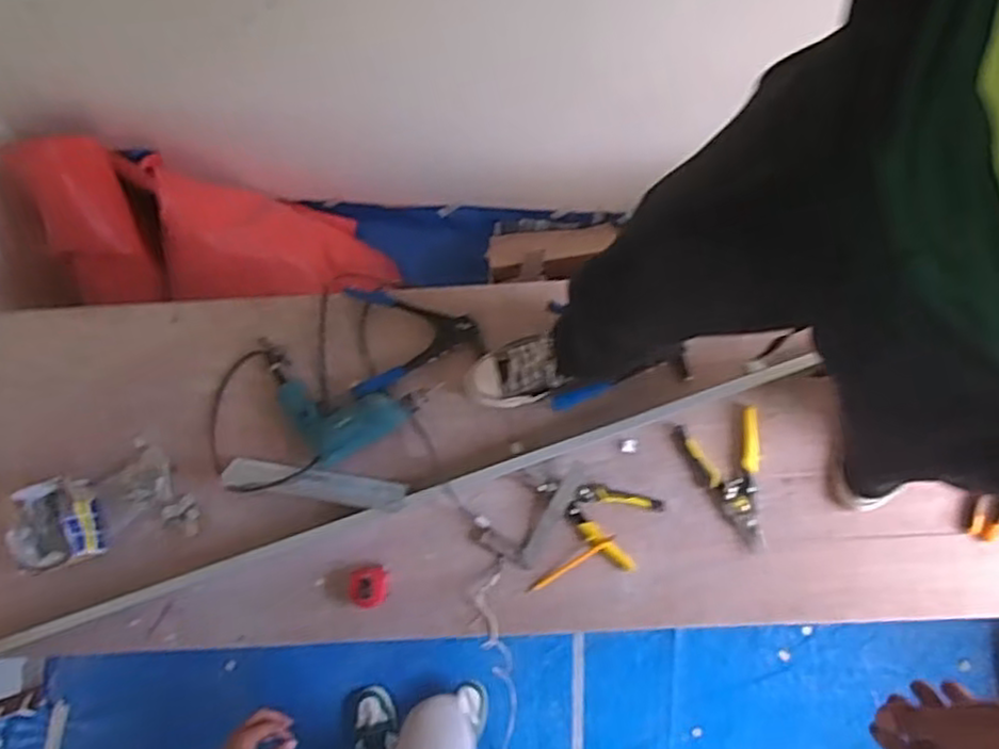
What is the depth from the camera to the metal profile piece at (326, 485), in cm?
126.5
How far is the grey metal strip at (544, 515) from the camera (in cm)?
127.6
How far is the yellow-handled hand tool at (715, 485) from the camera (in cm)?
127.9
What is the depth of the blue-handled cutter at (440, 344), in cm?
132.2
